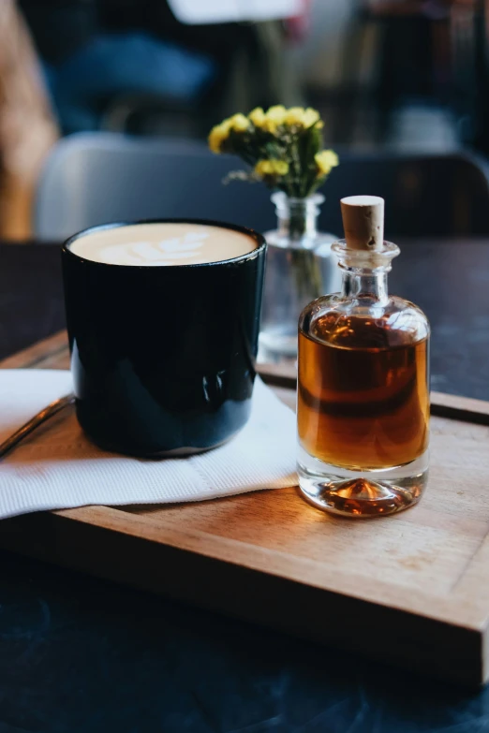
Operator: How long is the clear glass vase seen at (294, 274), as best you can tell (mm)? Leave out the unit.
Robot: 93
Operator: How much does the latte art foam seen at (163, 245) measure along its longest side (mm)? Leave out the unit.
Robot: 81
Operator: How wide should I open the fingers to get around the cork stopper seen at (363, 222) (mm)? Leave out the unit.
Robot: 16
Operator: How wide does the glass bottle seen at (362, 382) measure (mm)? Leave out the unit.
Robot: 50
